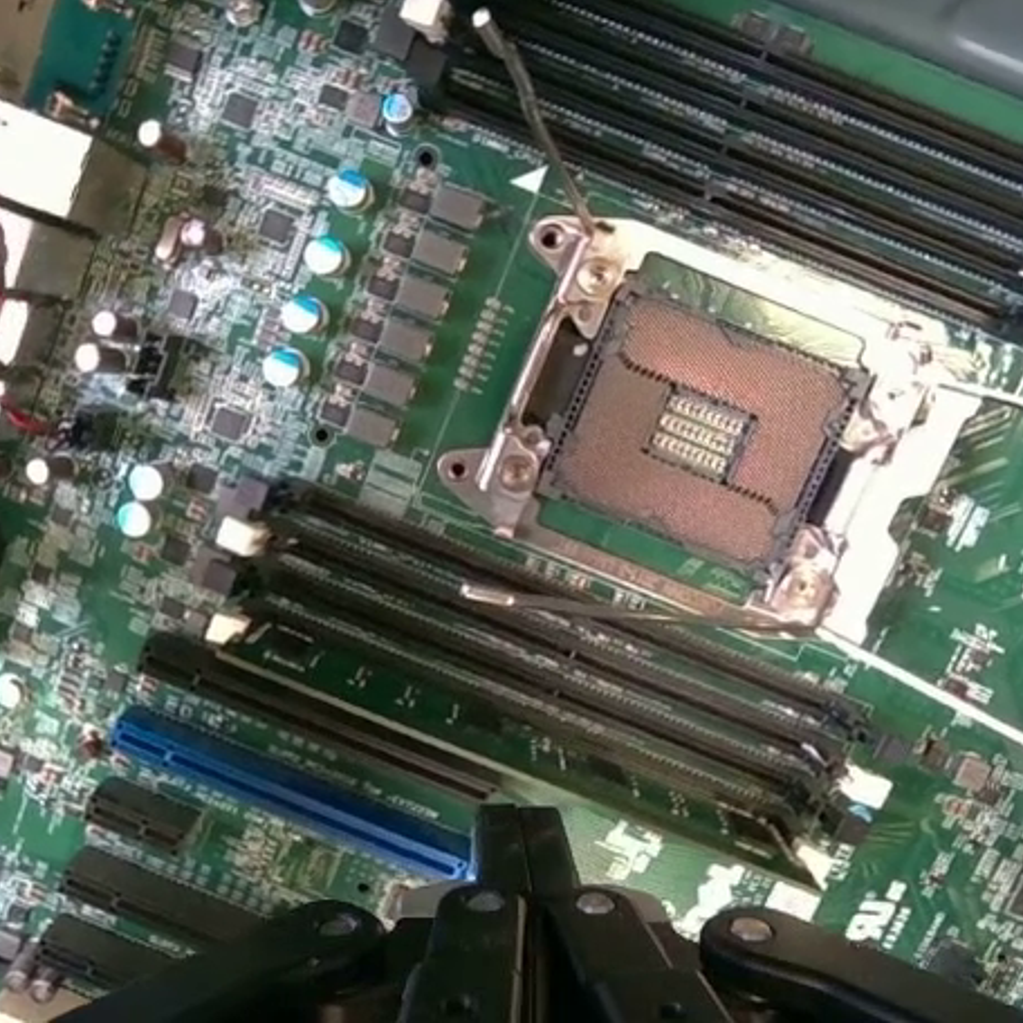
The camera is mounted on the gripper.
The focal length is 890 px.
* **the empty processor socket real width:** 6 cm
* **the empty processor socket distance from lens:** 20 cm
